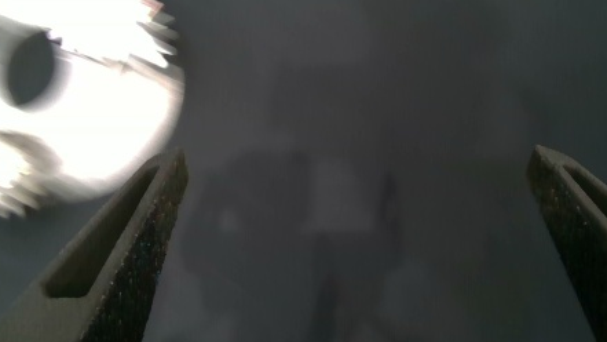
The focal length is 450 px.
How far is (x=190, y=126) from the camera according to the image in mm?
264

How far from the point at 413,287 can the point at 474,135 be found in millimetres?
102

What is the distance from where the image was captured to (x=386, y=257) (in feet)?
0.90

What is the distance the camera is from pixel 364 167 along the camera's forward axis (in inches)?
10.71

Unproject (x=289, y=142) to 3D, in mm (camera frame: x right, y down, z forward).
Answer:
(-8, -17, 268)

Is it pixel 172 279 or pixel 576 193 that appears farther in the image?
pixel 172 279

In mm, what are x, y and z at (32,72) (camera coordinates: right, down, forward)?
(-149, -54, 250)

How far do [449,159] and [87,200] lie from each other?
21.8 centimetres

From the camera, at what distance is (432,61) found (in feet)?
0.89

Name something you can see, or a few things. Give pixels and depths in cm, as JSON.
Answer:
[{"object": "white disc", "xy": [105, 112], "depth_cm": 25.2}]

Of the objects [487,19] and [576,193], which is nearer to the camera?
[576,193]

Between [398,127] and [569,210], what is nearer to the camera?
[569,210]

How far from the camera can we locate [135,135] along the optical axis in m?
0.26

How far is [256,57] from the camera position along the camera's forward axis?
0.871 feet

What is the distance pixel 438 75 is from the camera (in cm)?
27.3

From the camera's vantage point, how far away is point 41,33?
249 mm

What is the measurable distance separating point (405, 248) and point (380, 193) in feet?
0.12
